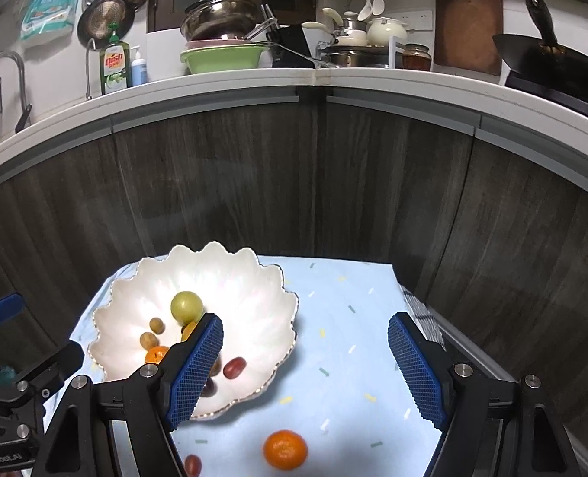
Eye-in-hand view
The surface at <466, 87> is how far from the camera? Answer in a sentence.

The range from the camera to the surface at <466, 87> is 9.4 inches.

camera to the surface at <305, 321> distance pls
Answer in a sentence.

In this image, the depth of the surface at <305, 321> is roughly 14.5 inches.

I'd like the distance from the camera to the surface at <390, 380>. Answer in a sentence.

The distance between the lens and the surface at <390, 380> is 10.9 inches.

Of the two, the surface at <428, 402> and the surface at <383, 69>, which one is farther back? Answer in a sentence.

Measured from the camera, the farther of the surface at <428, 402> and the surface at <383, 69> is the surface at <383, 69>.

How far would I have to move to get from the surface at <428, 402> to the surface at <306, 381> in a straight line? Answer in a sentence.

The surface at <306, 381> lies at a distance from the surface at <428, 402> of about 10.0 inches.

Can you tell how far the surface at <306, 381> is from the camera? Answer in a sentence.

The distance between the lens and the surface at <306, 381> is 11.4 inches.

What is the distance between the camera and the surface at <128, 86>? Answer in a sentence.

In this image, the depth of the surface at <128, 86> is roughly 26.1 inches.

